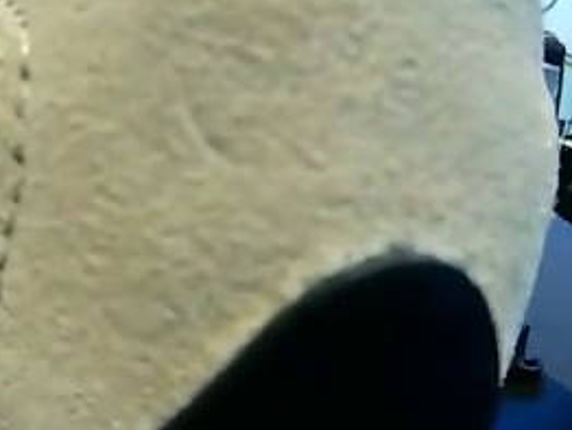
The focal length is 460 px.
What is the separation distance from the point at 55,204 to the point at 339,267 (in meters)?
0.03

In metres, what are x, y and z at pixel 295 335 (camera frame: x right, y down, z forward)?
(0.001, 0.011, 0.040)

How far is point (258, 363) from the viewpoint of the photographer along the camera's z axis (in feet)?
0.13

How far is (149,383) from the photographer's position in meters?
0.04

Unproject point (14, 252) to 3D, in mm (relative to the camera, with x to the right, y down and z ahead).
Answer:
(-26, 5, 40)

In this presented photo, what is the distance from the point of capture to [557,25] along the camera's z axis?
2475mm

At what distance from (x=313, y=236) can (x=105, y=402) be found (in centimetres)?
2.5

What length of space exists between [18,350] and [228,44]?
3.7cm

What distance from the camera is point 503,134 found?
0.05m

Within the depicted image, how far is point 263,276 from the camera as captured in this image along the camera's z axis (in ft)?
0.13

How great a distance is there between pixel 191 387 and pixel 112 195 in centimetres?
1.9

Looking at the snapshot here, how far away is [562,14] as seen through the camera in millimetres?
2448

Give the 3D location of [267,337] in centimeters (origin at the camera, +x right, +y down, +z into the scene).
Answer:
(-0.1, 1.1, 4.0)

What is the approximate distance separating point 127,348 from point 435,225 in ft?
0.10

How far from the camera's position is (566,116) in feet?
7.61

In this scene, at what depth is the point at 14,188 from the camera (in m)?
0.04

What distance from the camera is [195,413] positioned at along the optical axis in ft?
0.13
